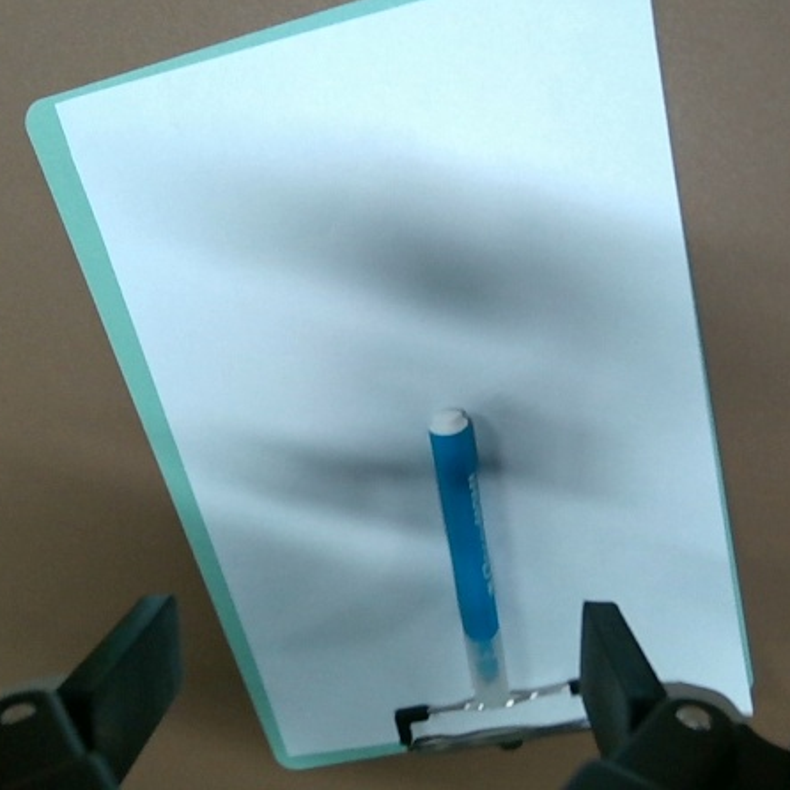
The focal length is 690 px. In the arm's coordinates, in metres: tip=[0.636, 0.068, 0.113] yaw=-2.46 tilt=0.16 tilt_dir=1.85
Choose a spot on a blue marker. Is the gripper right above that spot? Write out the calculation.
Blue marker: at (452, 431)
Going straight down, the gripper lands at: (418, 444)
Offset right in the picture ~ 0.014 m
Offset up in the picture ~ 0.009 m
Picture right, in the arm's axes = (cos(yaw), sin(yaw)) = (cos(-2.46), sin(-2.46)) = (-0.777, -0.630)
Picture up, in the arm's axes = (-sin(yaw), cos(yaw)) = (0.630, -0.777)
Move = offset right * picture right + offset up * picture up = 0.014 * (-0.777, -0.630) + 0.009 * (0.630, -0.777) = (-0.005, -0.016) m
Goal = tip + move = (0.636, 0.068) + (-0.005, -0.016) = (0.631, 0.052) m
Length of the move = sqrt((-0.005)**2 + (-0.016)**2) = 0.017 m
Lined up (within 0.02 m)? 0.017 < 0.02, so yes
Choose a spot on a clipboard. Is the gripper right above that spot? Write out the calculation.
Clipboard: at (374, 213)
Going straight down, the gripper lands at: (418, 444)
Offset right in the picture ~ -0.014 m
Offset up in the picture ~ 0.090 m
Picture right, in the arm's axes = (cos(yaw), sin(yaw)) = (cos(-2.46), sin(-2.46)) = (-0.777, -0.630)
Picture up, in the arm's axes = (-sin(yaw), cos(yaw)) = (0.630, -0.777)
Move = offset right * picture right + offset up * picture up = -0.014 * (-0.777, -0.630) + 0.090 * (0.630, -0.777) = (0.068, -0.061) m
Goal = tip + move = (0.636, 0.068) + (0.068, -0.061) = (0.704, 0.007) m
Length of the move = sqrt(0.068**2 + (-0.061)**2) = 0.091 m
Lined up (within 0.02 m)? 0.091 >= 0.02, so no
